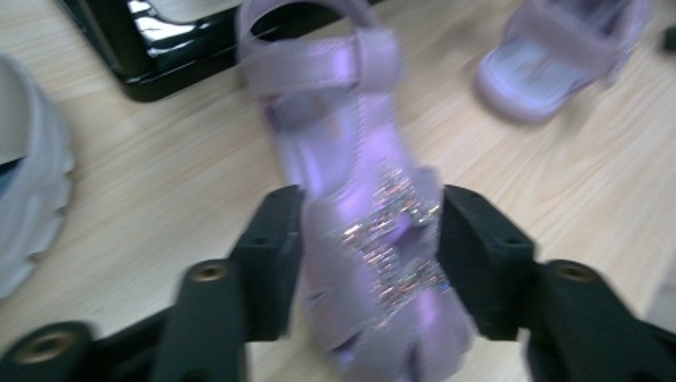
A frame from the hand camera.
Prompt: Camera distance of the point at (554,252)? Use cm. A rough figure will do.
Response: 18 centimetres

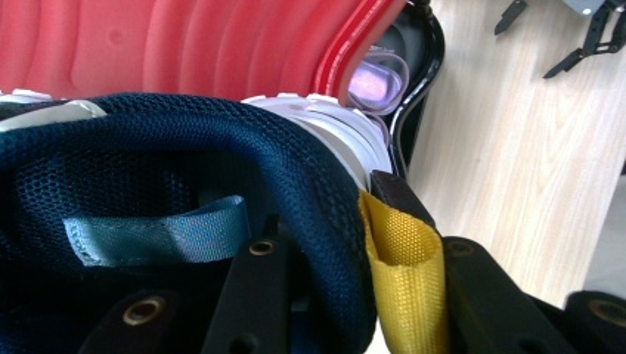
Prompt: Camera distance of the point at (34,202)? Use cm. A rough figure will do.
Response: 8 centimetres

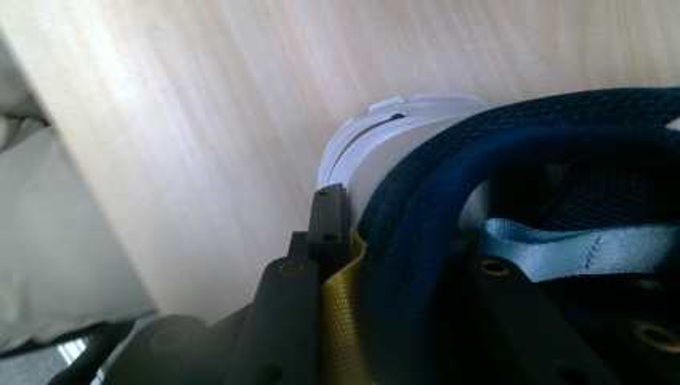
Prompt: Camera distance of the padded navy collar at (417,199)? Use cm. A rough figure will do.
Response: 8 centimetres

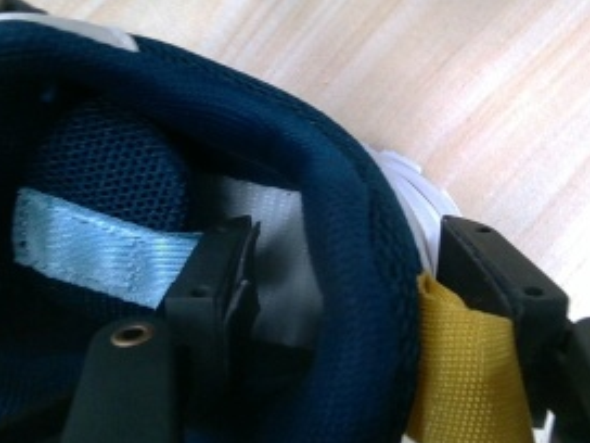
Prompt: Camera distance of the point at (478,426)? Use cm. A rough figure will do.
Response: 7 centimetres

